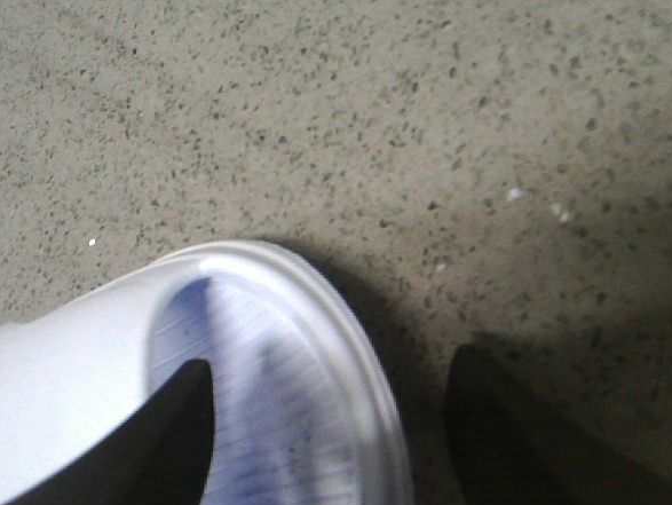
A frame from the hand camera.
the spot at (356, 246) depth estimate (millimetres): 150
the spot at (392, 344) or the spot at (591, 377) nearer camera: spot at (591, 377)
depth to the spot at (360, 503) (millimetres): 108
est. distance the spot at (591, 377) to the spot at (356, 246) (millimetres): 64
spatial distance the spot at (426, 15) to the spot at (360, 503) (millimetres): 123
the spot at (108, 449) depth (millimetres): 81
